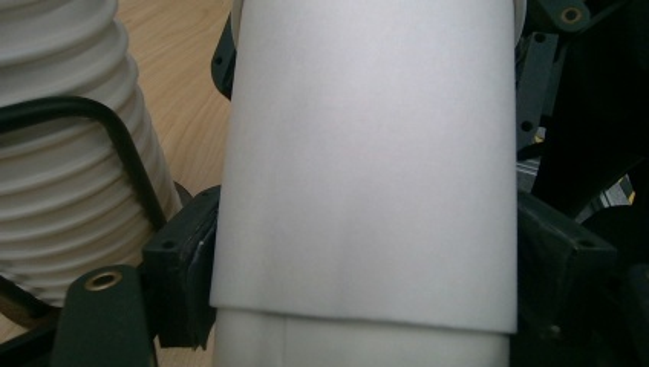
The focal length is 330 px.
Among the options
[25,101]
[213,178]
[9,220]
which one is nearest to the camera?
[25,101]

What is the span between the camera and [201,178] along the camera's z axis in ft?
0.813

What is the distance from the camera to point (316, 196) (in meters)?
0.061

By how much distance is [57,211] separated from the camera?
12.0 cm

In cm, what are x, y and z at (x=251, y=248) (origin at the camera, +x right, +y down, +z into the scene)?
(-1.4, 1.2, 6.4)

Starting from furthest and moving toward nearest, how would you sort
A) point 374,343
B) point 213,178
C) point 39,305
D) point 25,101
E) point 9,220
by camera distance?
1. point 213,178
2. point 39,305
3. point 9,220
4. point 25,101
5. point 374,343

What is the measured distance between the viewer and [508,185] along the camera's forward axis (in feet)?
0.212

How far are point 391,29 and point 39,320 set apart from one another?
20.6 centimetres

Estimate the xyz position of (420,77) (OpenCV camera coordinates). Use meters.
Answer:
(0.018, -0.020, 0.061)

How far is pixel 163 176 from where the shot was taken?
0.166 meters

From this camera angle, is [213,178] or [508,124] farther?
[213,178]

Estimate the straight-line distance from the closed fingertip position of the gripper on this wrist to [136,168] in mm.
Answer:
86

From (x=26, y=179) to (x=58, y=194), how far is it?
11 millimetres

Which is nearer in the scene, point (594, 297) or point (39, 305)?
point (594, 297)

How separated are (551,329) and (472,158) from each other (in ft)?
0.133

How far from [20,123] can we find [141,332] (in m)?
0.079

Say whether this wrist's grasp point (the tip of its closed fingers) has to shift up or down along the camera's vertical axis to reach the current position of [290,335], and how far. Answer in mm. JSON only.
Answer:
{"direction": "down", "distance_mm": 20}

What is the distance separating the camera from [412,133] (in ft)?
0.197

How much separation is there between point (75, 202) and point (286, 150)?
10.5 cm

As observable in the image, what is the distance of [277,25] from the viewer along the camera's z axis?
67 mm

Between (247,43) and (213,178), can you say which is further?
(213,178)

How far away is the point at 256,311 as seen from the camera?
0.202 ft

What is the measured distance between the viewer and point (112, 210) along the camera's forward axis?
0.136 m

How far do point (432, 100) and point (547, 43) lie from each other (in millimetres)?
60

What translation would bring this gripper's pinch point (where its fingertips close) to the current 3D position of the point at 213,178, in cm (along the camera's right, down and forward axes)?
(-9.3, -1.2, 13.6)

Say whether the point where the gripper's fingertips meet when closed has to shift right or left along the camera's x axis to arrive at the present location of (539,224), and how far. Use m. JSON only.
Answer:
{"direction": "right", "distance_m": 0.036}

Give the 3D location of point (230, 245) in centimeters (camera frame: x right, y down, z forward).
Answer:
(-1.9, 1.2, 6.7)
